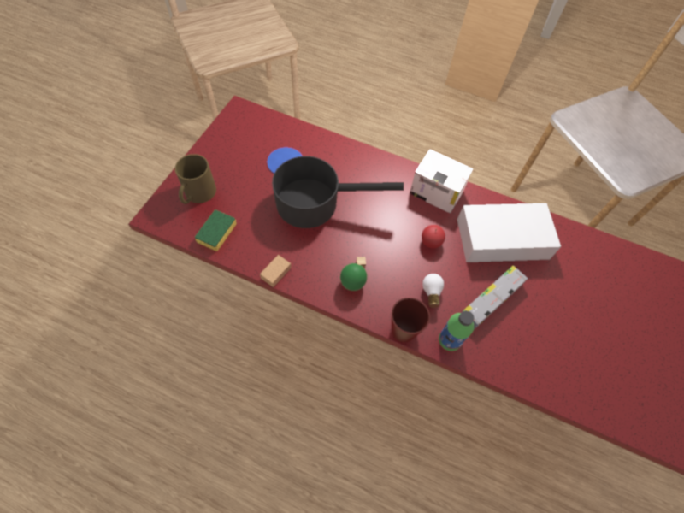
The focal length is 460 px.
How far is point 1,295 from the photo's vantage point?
1.823 metres

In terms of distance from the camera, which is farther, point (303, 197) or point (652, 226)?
point (652, 226)

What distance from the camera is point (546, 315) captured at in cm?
113.3

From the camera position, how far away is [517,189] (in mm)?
2176

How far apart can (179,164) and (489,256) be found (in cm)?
83.2

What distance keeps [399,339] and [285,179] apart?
53.1 centimetres

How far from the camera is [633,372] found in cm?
107.2

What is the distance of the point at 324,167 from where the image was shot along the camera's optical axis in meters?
1.237

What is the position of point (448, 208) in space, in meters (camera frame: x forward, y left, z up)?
(1.256, -0.289, 0.131)

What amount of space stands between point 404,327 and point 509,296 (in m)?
0.270

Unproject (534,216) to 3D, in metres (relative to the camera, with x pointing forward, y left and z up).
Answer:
(1.193, -0.498, 0.103)

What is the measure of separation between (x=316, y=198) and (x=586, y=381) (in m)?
0.801

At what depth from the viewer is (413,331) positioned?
1096 millimetres

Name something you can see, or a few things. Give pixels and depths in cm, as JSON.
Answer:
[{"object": "box", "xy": [439, 180], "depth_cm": 120.1}, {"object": "cup", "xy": [409, 319], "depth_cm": 110.7}]

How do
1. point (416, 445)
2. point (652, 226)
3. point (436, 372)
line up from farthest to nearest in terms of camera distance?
point (652, 226), point (436, 372), point (416, 445)

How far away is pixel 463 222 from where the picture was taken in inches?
47.44

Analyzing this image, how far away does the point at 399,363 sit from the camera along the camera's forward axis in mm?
1751

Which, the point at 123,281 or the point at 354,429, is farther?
the point at 123,281
